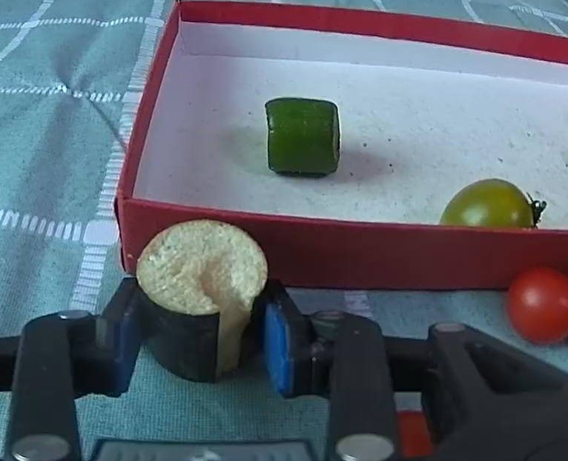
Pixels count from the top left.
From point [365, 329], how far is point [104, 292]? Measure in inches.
I get 4.1 in.
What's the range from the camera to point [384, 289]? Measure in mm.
Roughly 192 mm.
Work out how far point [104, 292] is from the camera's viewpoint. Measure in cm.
It's roughly 17.5 cm from the lens.
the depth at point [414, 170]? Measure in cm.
About 24.7 cm.
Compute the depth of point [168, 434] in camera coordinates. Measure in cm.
About 14.2 cm.
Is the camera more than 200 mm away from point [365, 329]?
No.
